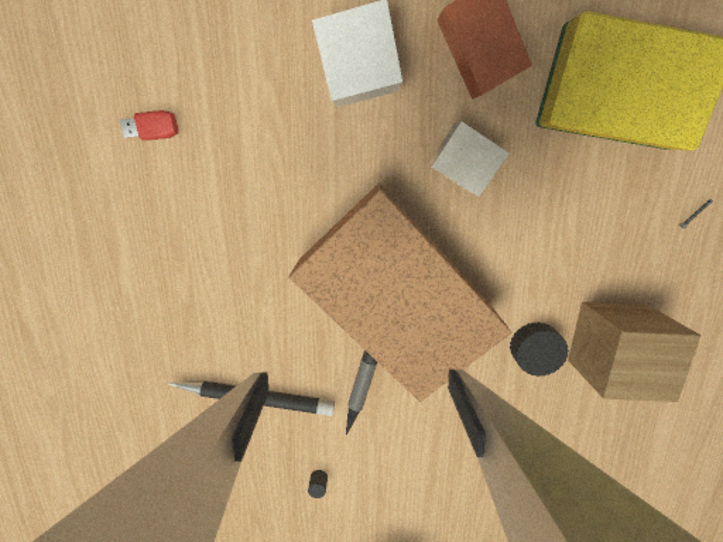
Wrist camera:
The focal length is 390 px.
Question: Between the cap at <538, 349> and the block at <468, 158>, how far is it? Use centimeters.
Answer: 15.9 cm.

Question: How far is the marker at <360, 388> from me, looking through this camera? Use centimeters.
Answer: 32.4 cm.

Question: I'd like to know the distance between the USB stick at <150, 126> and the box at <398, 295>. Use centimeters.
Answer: 20.5 cm.

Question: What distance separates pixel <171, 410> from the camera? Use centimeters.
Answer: 34.9 cm.

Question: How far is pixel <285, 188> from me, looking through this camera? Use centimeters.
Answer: 28.8 cm.

